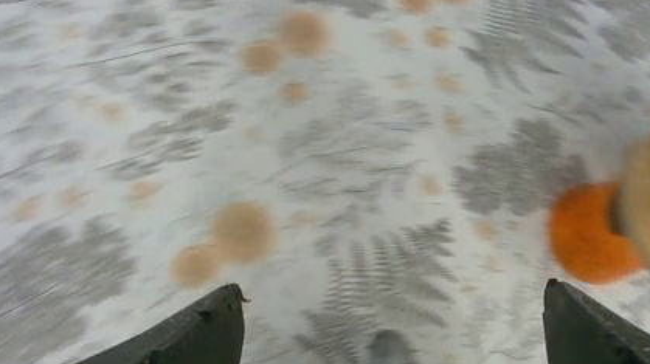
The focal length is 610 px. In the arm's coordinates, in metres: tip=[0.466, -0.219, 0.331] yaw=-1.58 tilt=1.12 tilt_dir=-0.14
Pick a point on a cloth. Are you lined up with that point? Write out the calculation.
Cloth: at (326, 99)
Where the gripper would land if lowered vertically: (285, 345)
Offset right in the image ≈ 0.025 m
Offset up in the image ≈ 0.194 m
Image right, in the arm's axes = (cos(yaw), sin(yaw)) = (cos(-1.58), sin(-1.58)) = (-0.009, -1.000)
Image up, in the arm's axes = (-sin(yaw), cos(yaw)) = (1.000, -0.009)
Move = offset right × image right + offset up × image up = 0.025 × (-0.009, -1.000) + 0.194 × (1.000, -0.009) = (0.194, -0.027) m
Target = tip + move = (0.466, -0.219) + (0.194, -0.027) = (0.660, -0.246) m
Length of the move = √(0.194² + (-0.027)²) = 0.196 m
Lined up (within 0.02 m)? 0.196 ≥ 0.02, so no
